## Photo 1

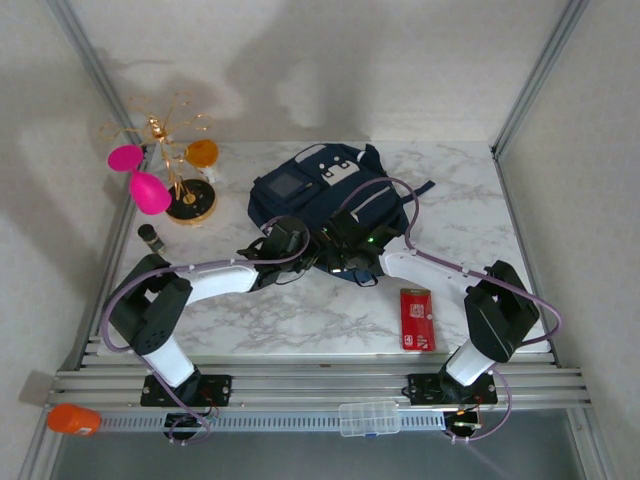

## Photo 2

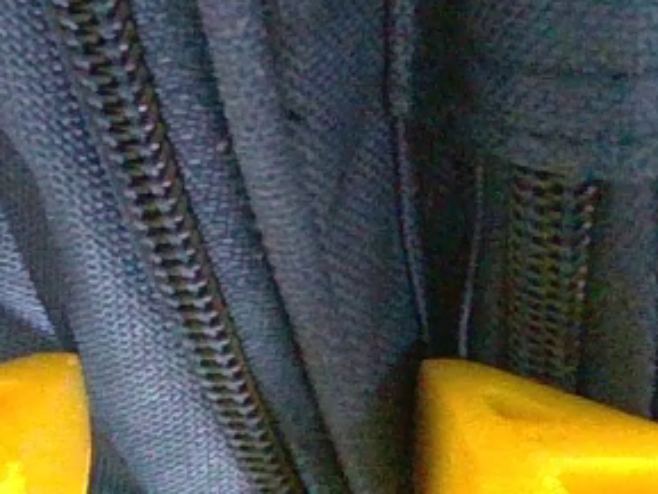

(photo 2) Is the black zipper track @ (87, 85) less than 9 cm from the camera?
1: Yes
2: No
1
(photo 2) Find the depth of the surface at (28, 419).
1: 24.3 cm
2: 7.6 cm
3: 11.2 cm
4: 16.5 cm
2
